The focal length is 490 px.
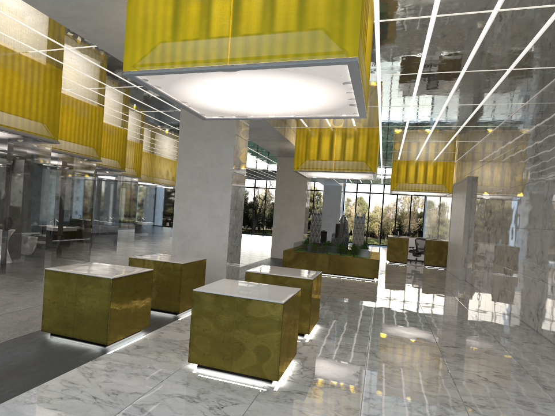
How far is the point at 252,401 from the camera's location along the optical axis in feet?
20.2

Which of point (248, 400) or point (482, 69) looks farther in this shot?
point (482, 69)

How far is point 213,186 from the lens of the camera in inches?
523

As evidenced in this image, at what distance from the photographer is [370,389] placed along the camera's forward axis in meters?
7.29

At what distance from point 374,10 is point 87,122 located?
1119 centimetres

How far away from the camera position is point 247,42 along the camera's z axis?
6298mm

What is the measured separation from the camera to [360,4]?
606cm

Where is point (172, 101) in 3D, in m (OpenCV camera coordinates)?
(-1.76, -1.83, 8.31)

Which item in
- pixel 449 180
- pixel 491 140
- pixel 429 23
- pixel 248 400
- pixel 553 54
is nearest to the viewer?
pixel 248 400

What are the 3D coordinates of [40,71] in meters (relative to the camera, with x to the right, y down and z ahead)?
(-6.00, -3.55, 11.70)

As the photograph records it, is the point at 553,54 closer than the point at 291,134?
Yes

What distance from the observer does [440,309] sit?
15124 millimetres

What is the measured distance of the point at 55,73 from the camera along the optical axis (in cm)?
1232

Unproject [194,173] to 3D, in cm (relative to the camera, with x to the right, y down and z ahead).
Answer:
(-225, -95, 1340)

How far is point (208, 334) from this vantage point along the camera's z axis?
22.7 ft

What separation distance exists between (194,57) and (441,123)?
570 inches

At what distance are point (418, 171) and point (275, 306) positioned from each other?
25.3 meters

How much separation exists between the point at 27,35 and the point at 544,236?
12.7 metres

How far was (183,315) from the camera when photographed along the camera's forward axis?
1042 centimetres

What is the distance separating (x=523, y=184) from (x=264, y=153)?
16.5 metres

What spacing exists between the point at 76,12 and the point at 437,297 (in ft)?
47.4

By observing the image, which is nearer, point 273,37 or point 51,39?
point 273,37

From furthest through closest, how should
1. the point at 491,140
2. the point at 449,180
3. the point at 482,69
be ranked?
1. the point at 449,180
2. the point at 491,140
3. the point at 482,69
